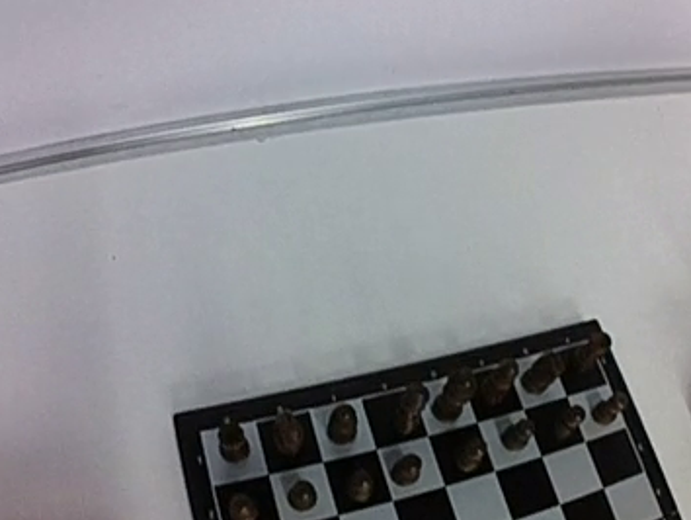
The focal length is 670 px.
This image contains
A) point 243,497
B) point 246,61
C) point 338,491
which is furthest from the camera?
point 246,61

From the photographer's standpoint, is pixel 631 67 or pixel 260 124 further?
pixel 631 67

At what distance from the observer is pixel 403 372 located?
1.309 feet

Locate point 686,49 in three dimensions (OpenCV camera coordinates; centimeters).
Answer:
(35.9, -22.5, 61.7)

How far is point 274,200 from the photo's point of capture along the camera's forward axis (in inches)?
18.71

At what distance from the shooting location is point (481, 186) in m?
0.498

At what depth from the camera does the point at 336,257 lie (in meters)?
0.454

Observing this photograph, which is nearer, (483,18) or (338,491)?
(338,491)

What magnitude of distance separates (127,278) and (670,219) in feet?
1.384

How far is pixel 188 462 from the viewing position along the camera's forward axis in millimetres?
359

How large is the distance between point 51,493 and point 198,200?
0.225m

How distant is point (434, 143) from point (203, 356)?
0.246m

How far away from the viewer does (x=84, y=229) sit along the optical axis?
0.448 m

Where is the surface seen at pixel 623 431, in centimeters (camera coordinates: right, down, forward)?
(17.5, 11.0, 38.8)

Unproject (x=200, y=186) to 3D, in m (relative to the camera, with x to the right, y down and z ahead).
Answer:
(-0.106, -0.053, 0.475)

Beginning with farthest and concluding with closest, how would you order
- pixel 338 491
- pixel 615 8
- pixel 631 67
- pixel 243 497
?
pixel 631 67, pixel 615 8, pixel 338 491, pixel 243 497

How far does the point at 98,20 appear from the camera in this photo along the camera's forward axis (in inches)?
16.68

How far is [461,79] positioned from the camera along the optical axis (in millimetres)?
578

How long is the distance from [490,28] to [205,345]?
34.8 cm

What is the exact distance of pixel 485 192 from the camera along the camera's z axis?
49.6 centimetres

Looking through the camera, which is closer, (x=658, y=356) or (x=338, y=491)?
(x=338, y=491)

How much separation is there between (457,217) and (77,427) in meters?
0.299

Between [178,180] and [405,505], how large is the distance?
276 mm
